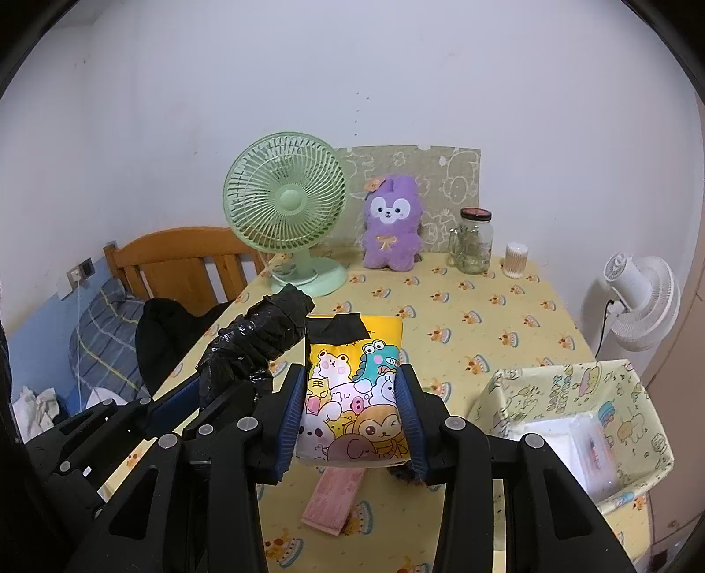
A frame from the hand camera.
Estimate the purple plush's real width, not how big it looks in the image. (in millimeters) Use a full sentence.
From the image, the width of the purple plush is estimated at 129 mm.
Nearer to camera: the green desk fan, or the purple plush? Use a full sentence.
Checking the green desk fan against the purple plush, the one with less depth is the green desk fan.
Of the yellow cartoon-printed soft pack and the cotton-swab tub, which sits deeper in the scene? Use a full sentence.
Of the yellow cartoon-printed soft pack and the cotton-swab tub, the more distant from the viewpoint is the cotton-swab tub.
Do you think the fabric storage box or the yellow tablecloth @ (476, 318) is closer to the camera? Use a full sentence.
For the fabric storage box versus the yellow tablecloth, closer to the camera is the fabric storage box.
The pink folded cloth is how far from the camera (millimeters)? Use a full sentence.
The z-distance from the camera to the pink folded cloth is 211 mm.
